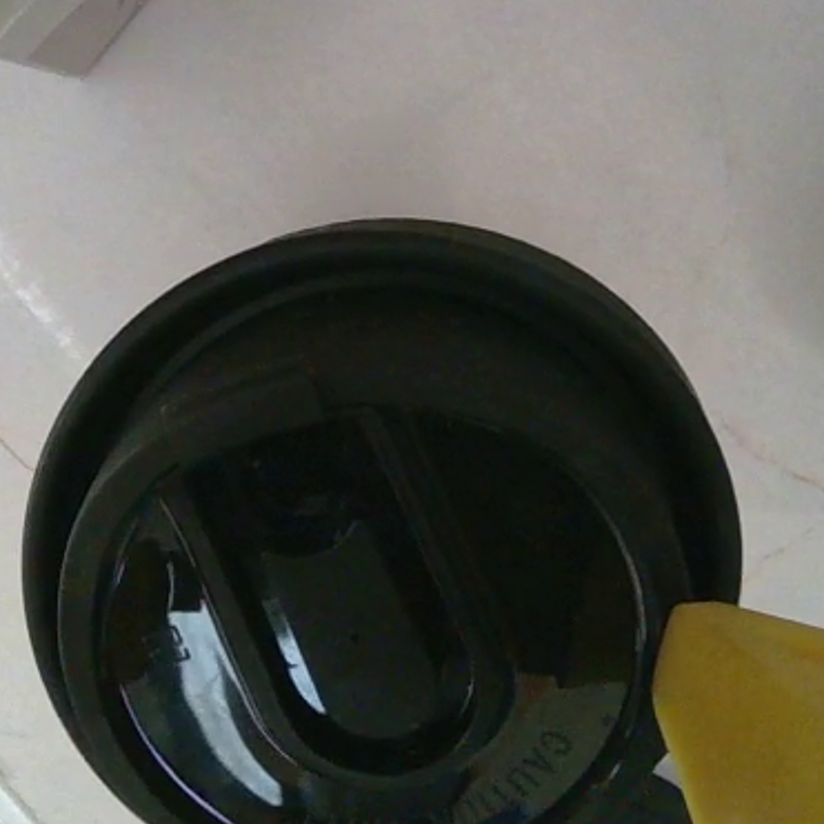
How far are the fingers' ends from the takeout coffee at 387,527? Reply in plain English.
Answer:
Measured at the fingertips, my distance to the takeout coffee at 387,527 is 1.6 centimeters.
